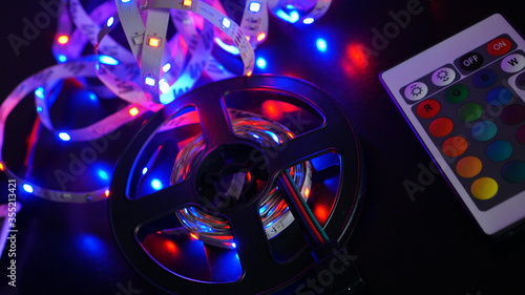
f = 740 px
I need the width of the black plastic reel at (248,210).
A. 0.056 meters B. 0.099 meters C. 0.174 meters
B

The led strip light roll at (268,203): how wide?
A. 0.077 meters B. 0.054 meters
B

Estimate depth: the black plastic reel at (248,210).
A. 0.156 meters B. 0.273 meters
B

